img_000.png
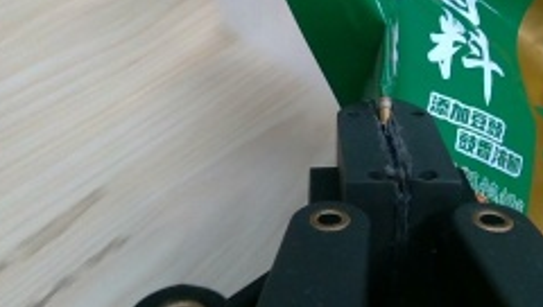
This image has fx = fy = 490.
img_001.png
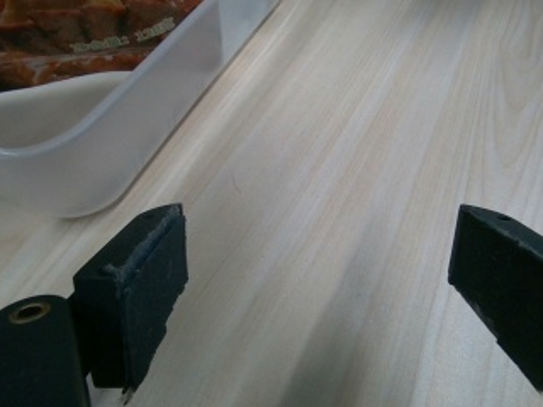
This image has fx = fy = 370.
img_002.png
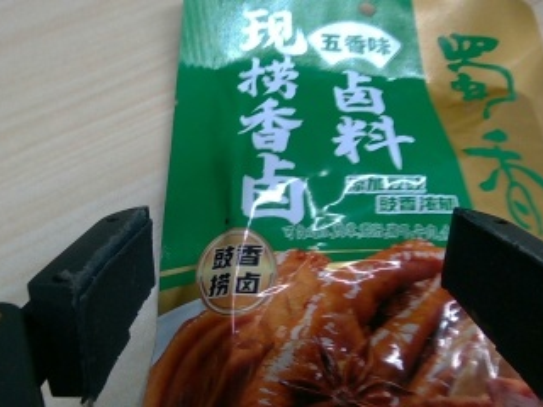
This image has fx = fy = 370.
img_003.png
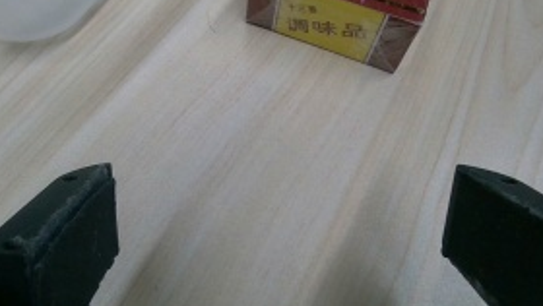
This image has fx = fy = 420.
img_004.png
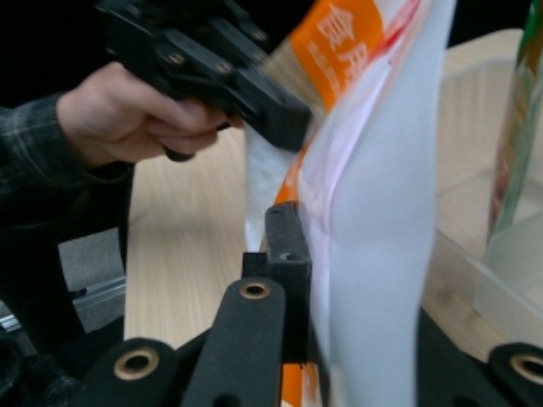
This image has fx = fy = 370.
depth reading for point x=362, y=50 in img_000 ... 127 mm
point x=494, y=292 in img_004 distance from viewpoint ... 186 mm
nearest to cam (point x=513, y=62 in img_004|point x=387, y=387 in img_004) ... point x=387, y=387 in img_004
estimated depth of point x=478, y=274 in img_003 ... 88 mm
